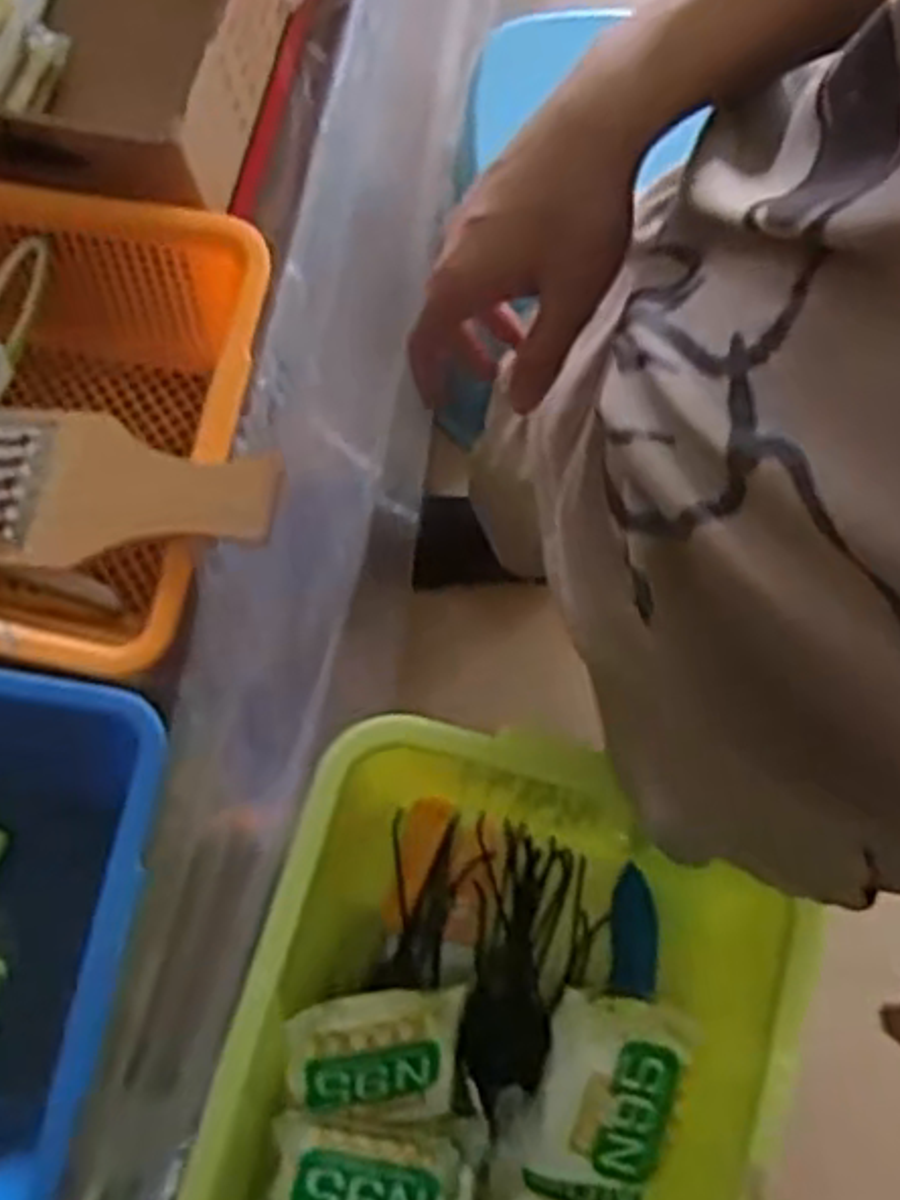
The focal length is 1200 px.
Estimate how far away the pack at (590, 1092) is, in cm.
98.1
